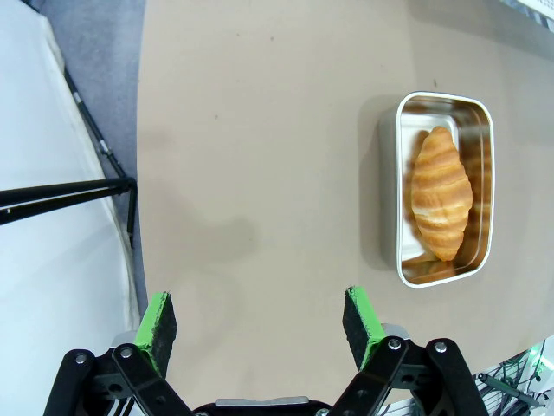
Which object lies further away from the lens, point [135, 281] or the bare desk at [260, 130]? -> point [135, 281]
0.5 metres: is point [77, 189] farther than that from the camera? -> yes
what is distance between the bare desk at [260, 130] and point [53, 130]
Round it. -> 0.90 metres
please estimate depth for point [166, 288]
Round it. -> 0.30 metres
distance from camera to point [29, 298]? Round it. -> 0.54 metres
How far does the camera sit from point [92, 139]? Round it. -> 1.00 metres
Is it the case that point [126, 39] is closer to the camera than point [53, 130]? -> no
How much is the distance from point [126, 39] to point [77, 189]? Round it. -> 0.68 metres
